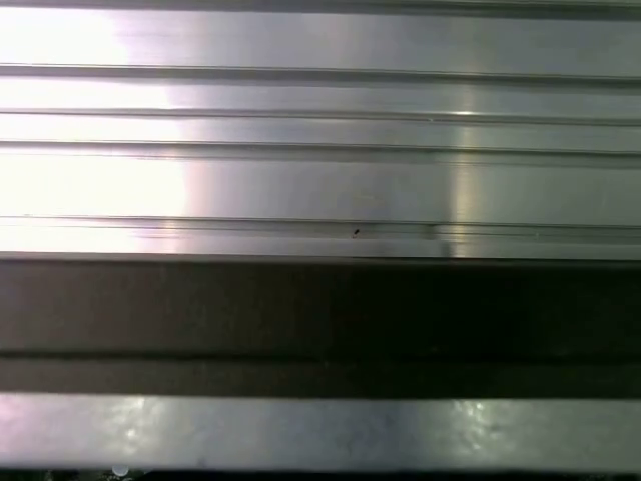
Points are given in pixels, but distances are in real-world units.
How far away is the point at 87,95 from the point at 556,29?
9.82 inches

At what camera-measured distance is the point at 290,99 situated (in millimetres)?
207

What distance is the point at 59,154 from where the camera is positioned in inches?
8.30

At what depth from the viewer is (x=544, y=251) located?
0.22 meters

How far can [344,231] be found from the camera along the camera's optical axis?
0.22 meters

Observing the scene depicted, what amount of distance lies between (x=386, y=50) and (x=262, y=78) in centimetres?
6.6

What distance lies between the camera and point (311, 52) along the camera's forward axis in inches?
8.09

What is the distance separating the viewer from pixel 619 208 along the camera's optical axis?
8.55 inches

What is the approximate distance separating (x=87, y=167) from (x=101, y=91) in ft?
0.13

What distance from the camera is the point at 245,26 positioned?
20.5 cm

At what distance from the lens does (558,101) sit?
20.9cm

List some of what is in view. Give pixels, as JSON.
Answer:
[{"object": "dark band", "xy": [321, 312]}]

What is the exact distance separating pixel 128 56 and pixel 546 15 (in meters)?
0.22

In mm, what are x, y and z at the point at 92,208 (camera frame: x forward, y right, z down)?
(214, -123, -20)

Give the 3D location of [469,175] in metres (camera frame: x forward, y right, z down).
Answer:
(0.217, 0.082, -0.038)
